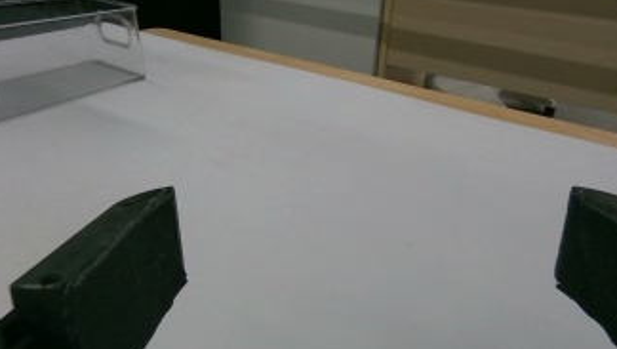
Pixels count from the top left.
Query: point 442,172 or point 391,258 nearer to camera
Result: point 391,258
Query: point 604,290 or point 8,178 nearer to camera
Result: point 604,290
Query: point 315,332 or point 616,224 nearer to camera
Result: point 616,224
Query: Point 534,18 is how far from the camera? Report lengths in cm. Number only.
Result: 120.4
